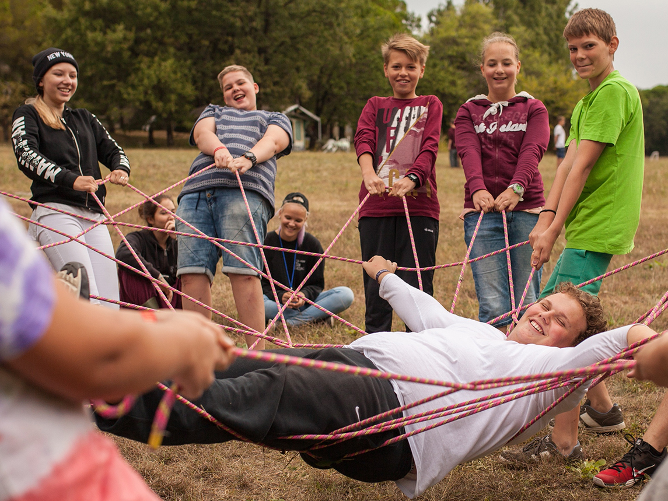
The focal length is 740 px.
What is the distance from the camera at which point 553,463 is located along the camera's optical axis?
332 centimetres

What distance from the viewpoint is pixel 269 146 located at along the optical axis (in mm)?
4320

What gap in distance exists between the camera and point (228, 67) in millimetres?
4791

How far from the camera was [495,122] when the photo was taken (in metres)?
4.23

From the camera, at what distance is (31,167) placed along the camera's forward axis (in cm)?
402

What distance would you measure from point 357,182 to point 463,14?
39231 millimetres

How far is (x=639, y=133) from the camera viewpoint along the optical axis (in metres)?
3.47

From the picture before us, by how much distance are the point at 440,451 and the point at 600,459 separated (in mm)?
1265

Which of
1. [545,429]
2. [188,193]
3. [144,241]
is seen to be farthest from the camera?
[144,241]

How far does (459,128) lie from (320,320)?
6.55ft

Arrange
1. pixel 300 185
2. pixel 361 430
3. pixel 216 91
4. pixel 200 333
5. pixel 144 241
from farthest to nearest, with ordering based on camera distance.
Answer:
pixel 216 91, pixel 300 185, pixel 144 241, pixel 361 430, pixel 200 333

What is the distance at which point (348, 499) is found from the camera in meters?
3.05

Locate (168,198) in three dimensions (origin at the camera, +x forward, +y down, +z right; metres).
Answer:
(5.74, -0.39, -1.25)

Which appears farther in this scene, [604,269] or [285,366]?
[604,269]

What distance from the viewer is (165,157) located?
70.1 feet

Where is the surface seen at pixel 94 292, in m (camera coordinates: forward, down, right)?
(3.95, 0.22, -1.23)

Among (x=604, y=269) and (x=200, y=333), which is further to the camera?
(x=604, y=269)

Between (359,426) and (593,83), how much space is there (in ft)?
7.21

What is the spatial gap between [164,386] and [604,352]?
133 cm

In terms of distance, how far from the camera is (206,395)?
2.21 m

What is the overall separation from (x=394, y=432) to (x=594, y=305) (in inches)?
36.9

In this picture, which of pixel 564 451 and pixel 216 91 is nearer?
pixel 564 451

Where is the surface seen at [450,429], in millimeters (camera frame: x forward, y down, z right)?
(2462, 597, 389)
